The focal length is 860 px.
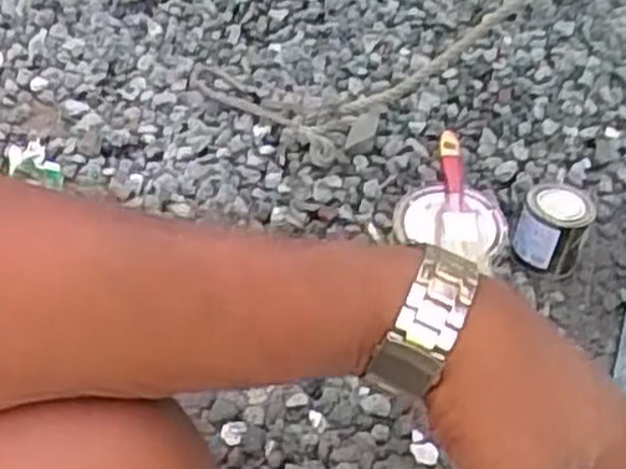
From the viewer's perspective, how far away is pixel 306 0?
4.256ft

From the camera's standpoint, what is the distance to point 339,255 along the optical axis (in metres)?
0.29

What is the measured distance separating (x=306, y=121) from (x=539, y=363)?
2.653 ft

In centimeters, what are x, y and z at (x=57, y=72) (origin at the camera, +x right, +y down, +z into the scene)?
(-35.6, -22.6, 119.6)

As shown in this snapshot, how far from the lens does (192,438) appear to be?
32.6cm

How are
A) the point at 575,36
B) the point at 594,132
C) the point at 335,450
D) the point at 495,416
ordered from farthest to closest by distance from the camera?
the point at 575,36 → the point at 594,132 → the point at 335,450 → the point at 495,416

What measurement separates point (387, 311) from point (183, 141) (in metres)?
0.85

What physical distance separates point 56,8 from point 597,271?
0.86 m

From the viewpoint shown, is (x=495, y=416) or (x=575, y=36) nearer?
(x=495, y=416)

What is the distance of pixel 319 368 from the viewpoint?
0.30 m

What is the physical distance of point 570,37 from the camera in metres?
1.24

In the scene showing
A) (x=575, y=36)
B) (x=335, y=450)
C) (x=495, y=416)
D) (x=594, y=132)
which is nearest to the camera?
(x=495, y=416)

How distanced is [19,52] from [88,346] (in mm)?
1041

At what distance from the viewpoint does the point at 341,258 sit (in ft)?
0.96

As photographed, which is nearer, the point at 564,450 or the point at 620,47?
the point at 564,450

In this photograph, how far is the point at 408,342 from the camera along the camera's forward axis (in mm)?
291

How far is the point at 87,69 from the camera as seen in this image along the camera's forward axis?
1.22 metres

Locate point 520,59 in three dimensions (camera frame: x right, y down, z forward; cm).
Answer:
(28.7, -24.2, 120.0)

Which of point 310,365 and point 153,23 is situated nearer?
point 310,365

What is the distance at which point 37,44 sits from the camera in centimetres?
124.3

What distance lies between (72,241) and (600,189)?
90.1 centimetres

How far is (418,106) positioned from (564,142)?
19.2 cm

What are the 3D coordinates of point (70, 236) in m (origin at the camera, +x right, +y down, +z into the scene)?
(-0.079, 0.001, 0.279)
